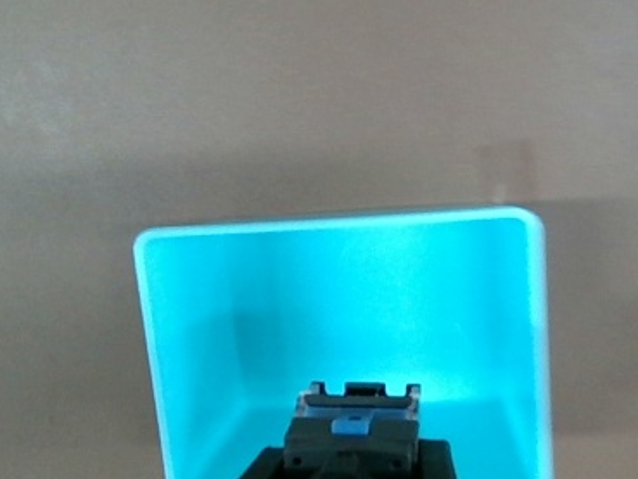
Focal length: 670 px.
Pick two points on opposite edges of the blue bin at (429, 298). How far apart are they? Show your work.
True size ≈ 14.4 cm
Opposite edges: (151, 368), (547, 353)
Apparent size = √((547 - 151)² + (368 - 353)²) = 396 px
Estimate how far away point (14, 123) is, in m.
0.308
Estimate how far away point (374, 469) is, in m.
0.136
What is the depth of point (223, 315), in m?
0.306
